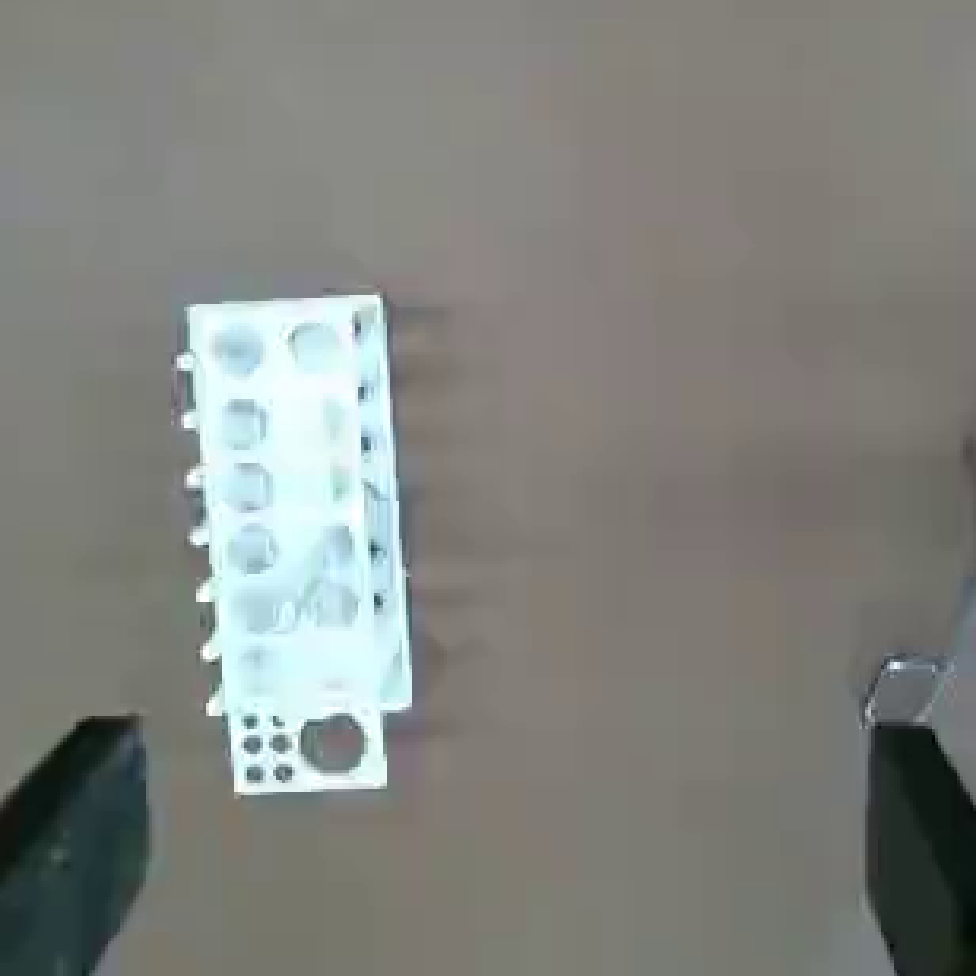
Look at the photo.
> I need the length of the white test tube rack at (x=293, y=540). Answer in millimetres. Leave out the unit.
227
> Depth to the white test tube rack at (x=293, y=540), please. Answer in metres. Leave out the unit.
0.549
